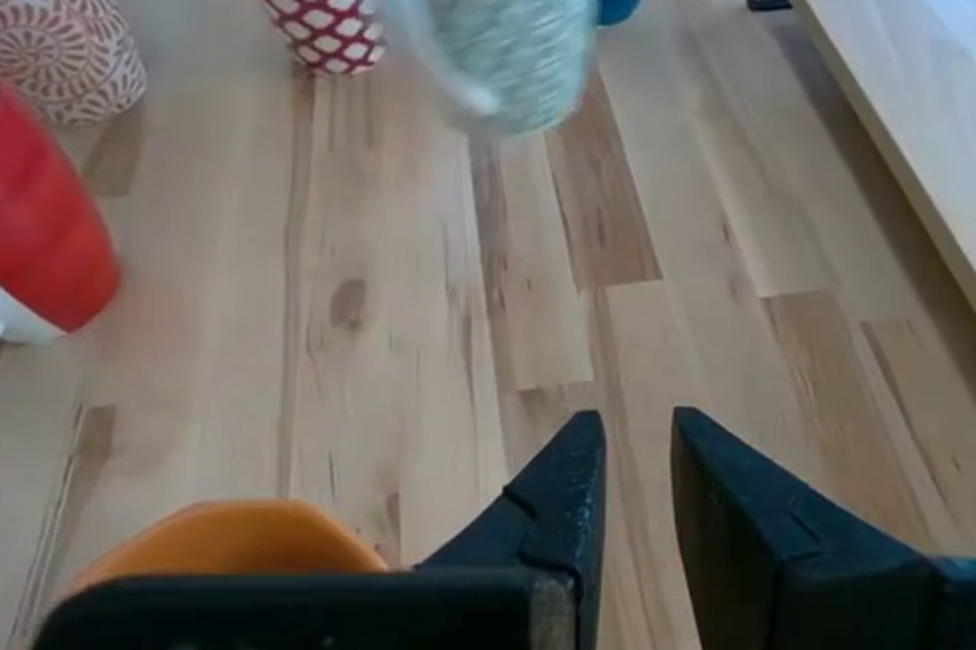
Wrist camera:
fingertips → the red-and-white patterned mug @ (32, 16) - 38.4cm
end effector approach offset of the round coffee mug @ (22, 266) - 14.9cm
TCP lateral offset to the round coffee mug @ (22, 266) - left by 23.1cm
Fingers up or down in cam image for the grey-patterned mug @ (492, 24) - up
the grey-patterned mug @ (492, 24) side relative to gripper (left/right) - left
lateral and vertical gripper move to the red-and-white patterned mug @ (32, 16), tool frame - left by 27.8cm, then up by 8.7cm
